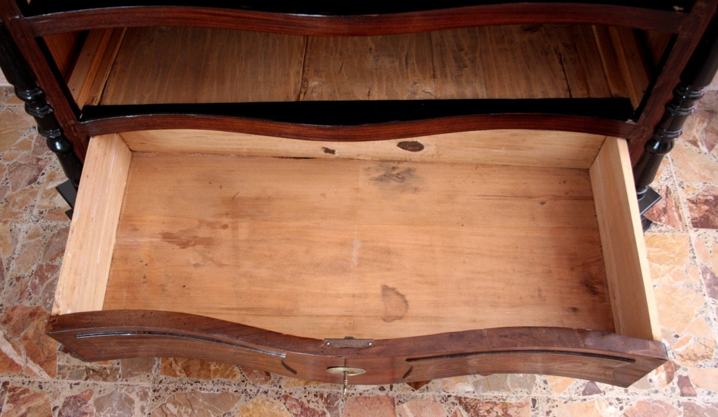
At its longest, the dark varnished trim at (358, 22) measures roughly 0.84 metres.
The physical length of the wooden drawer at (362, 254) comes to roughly 0.86 metres.
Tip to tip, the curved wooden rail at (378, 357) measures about 0.83 metres.
